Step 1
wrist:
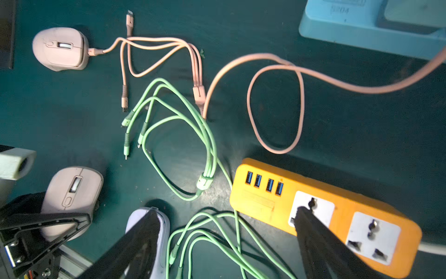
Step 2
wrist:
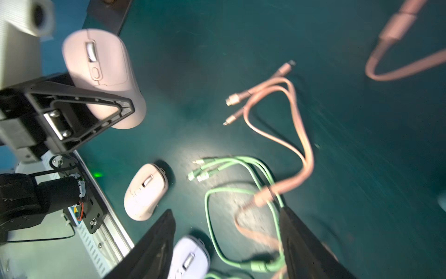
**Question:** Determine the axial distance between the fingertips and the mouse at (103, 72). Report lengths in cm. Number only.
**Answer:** 9.9

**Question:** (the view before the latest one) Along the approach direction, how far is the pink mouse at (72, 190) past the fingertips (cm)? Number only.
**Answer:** 9.3

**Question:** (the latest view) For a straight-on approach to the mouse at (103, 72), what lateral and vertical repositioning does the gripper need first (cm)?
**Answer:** 12.1 to the left, 6.6 up

